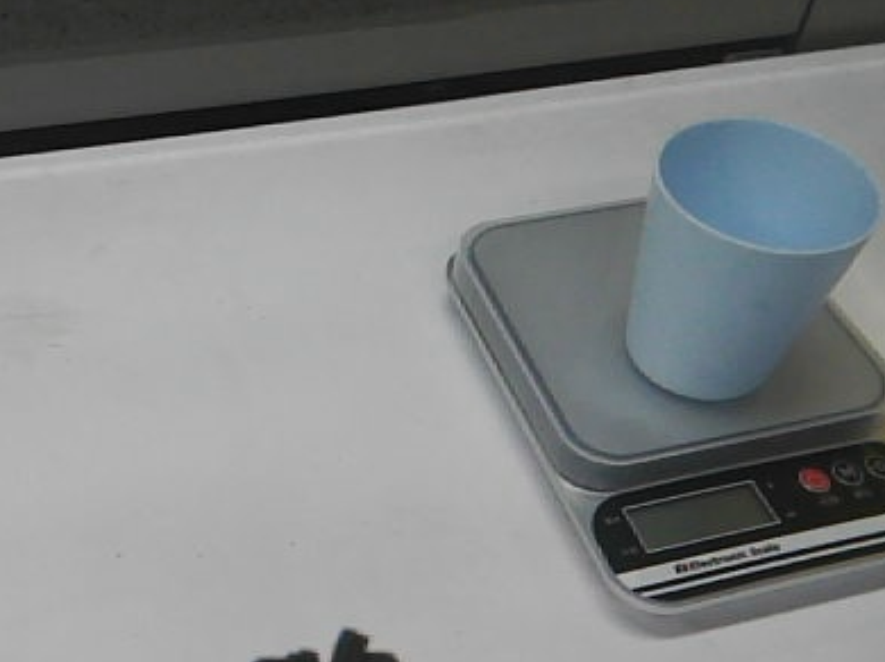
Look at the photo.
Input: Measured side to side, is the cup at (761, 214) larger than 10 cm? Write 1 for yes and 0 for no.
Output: 0
